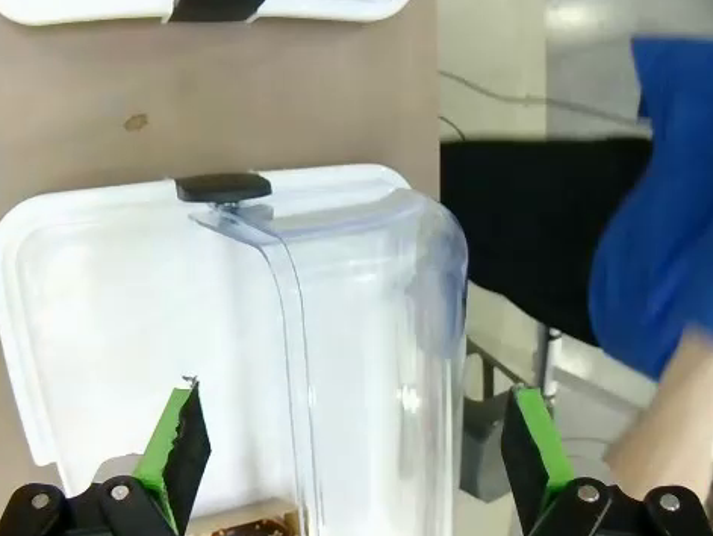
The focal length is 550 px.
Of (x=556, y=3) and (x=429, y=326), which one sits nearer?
(x=429, y=326)

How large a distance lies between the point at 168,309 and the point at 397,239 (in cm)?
19.3

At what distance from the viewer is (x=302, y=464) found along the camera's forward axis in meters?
0.222

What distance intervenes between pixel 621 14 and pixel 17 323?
220.1cm

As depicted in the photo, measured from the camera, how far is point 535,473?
108 mm

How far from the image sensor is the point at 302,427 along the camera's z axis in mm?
218

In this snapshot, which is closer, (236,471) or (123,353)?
(123,353)

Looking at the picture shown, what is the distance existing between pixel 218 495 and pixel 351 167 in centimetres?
27.6

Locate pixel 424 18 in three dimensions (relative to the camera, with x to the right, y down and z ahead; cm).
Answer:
(5.6, -20.0, 41.1)

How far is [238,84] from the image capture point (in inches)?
14.00

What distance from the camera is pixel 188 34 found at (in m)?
0.332

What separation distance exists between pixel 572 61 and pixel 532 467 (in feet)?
6.333

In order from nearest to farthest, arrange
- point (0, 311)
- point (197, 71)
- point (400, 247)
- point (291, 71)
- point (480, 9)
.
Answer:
1. point (400, 247)
2. point (0, 311)
3. point (197, 71)
4. point (291, 71)
5. point (480, 9)

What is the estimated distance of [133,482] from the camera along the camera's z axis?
3.81 inches

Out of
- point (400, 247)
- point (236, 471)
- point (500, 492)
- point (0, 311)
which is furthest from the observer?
point (500, 492)

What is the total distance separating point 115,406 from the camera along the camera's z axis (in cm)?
35.3

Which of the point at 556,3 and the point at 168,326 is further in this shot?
the point at 556,3

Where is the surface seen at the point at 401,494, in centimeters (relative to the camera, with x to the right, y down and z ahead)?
(2.2, 11.0, 25.3)

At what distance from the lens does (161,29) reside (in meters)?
0.324

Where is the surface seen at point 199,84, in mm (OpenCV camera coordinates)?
(-105, -123, 344)

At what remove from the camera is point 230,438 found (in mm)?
401

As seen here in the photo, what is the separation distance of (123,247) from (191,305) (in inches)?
2.49

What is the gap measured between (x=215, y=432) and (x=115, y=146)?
0.720ft
